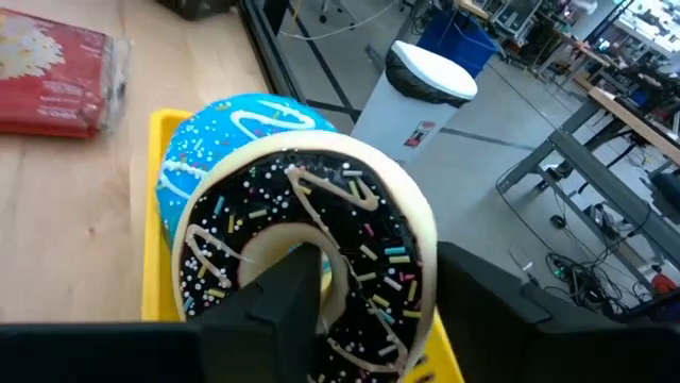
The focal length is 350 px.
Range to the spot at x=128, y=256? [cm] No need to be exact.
Roughly 16 centimetres.
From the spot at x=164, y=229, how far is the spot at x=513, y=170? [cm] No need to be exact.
Roughly 259 centimetres.
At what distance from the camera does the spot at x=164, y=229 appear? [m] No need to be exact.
Roughly 0.12 metres.
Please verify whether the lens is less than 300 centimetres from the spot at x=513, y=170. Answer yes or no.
Yes.
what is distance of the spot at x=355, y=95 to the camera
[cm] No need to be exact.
Roughly 237 centimetres.
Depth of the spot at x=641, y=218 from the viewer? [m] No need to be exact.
Roughly 1.76 metres.
